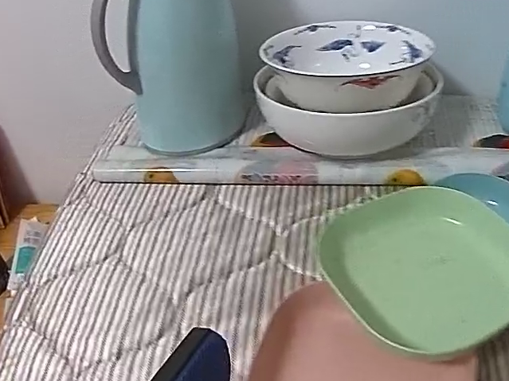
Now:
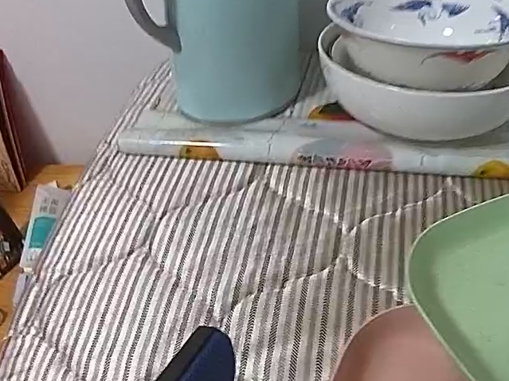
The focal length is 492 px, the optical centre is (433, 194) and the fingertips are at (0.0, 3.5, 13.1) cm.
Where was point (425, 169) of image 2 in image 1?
[345, 179]
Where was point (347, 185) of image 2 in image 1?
[282, 197]
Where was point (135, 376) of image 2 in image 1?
[108, 352]
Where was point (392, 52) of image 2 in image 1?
[312, 83]
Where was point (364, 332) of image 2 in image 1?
[286, 304]
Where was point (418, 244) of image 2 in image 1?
[327, 232]
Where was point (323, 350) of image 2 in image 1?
[259, 323]
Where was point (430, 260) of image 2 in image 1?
[338, 245]
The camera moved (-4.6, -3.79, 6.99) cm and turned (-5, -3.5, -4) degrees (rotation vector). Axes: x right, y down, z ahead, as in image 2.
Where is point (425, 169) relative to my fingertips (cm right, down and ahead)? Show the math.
In image 1: (345, 179)
Lens distortion: small
With the camera's turn undone = (345, 179) rotated by (5, 3.5, 4) degrees = (378, 131)
Shift in x = 378 - 425 = -47 px
Pixels from centre = 378 - 433 = -55 px
Depth = (focal length × move right - pixels from centre × move ahead) / shift = (492 × (-4.6) - (-55) × 6.99) / (-47) = (-2263.2 - (-384.45)) / (-47) = -1878.75 / (-47) = 40.0 cm
Right of the camera = (x - centre x) × depth / focal length = (425 - 433) × 40.0 / 492 = -0.7 cm
Down from the camera = (y - centre y) × depth / focal length = (169 - 194) × 40.0 / 492 = -2.0 cm
Offset = (right, down, depth) - fingertips = (-0.7, -2.0, 40.0) - (0.0, 3.5, 13.1) = (-0.7, -5.5, 26.9) cm
Is that point where the fingertips would close? no
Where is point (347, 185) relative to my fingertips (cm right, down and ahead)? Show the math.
In image 1: (282, 197)
Lens distortion: small
With the camera's turn undone = (282, 197) rotated by (5, 3.5, 4) degrees = (315, 145)
Shift in y = 145 - 185 = -40 px
Pixels from centre = 145 - 194 = -49 px
Depth = (focal length × move down - pixels from centre × move ahead) / shift = (492 × (-3.79) - (-49) × 6.99) / (-40) = (-1864.68 - (-342.51)) / (-40) = -1522.17 / (-40) = 38.1 cm
Right of the camera = (x - centre x) × depth / focal length = (347 - 433) × 38.1 / 492 = -6.7 cm
Down from the camera = (y - centre y) × depth / focal length = (185 - 194) × 38.1 / 492 = -0.7 cm
Offset = (right, down, depth) - fingertips = (-6.7, -0.7, 38.1) - (0.0, 3.5, 13.1) = (-6.7, -4.2, 25.0) cm
Is that point where the fingertips would close? no
